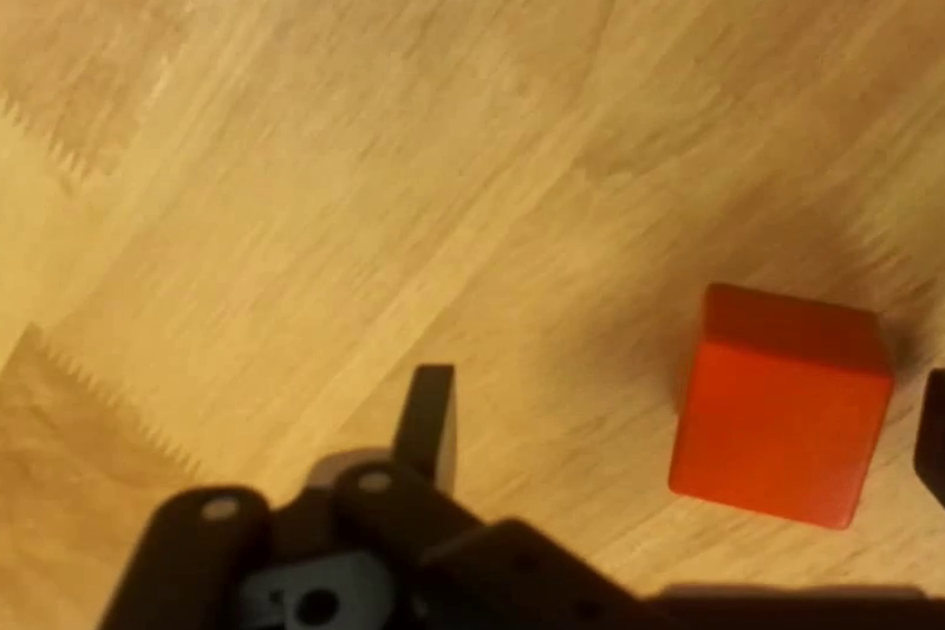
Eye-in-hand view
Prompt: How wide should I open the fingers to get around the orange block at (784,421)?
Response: approx. 1.3 in

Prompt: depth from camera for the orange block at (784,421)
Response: approx. 6.0 in

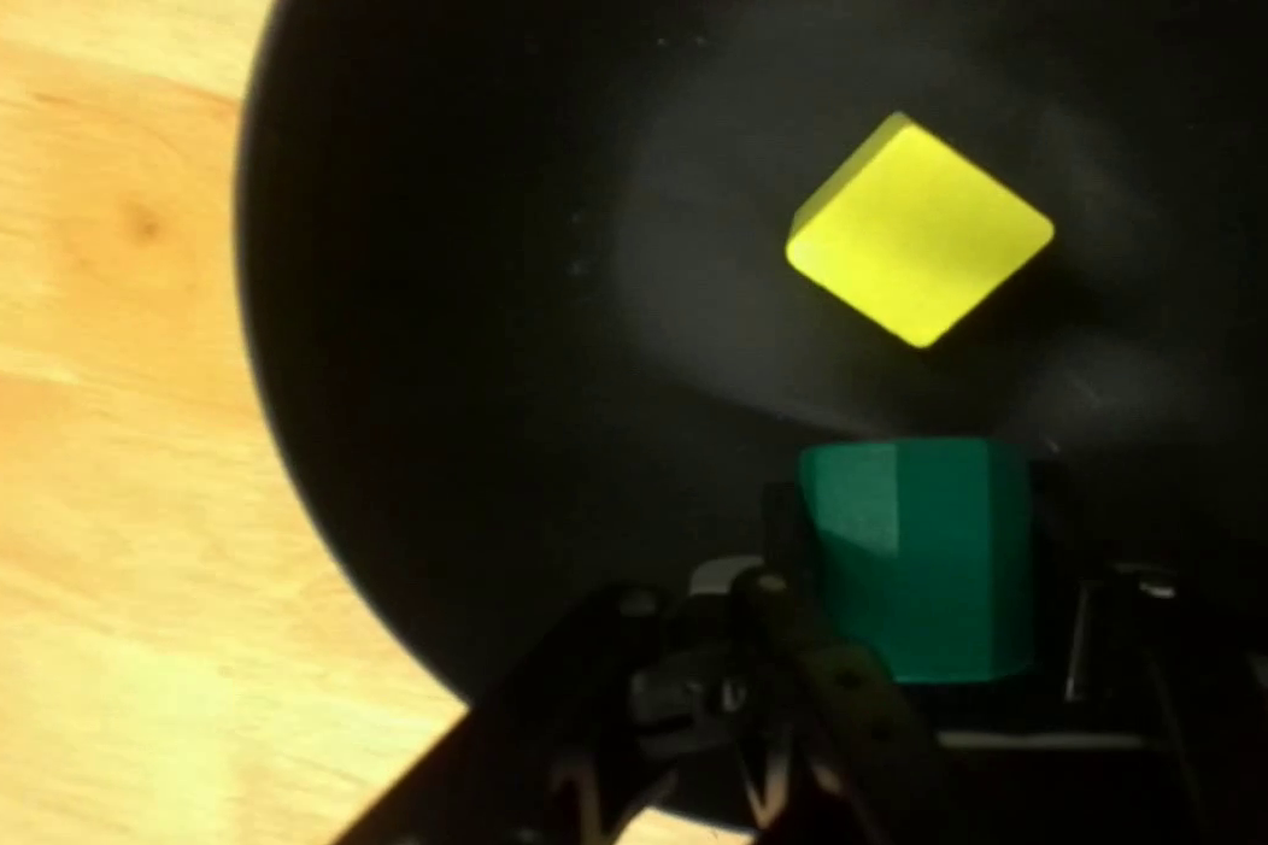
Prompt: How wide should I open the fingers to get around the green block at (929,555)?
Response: approx. 1.3 in

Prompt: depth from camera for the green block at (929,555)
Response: approx. 5.2 in

